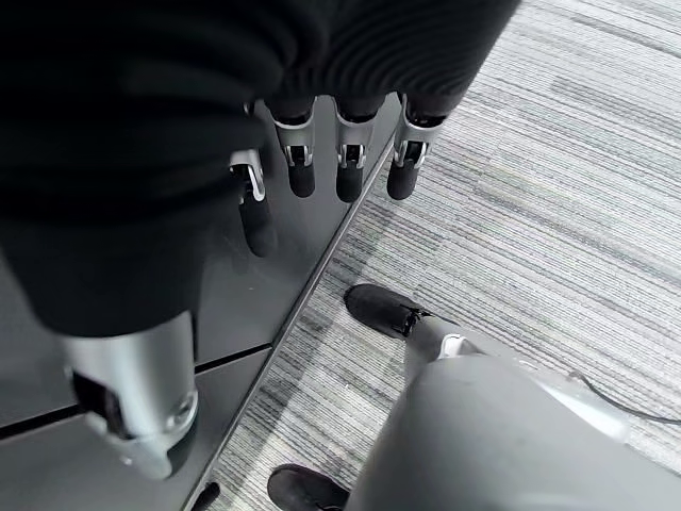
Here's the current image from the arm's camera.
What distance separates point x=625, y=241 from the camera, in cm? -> 50.5 cm
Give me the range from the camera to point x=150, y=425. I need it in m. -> 0.081 m
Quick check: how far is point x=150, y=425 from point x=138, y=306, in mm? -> 37 mm
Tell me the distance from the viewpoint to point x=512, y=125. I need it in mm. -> 560 mm
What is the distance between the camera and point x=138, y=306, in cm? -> 6.2 cm
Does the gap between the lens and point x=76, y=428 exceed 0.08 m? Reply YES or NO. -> YES
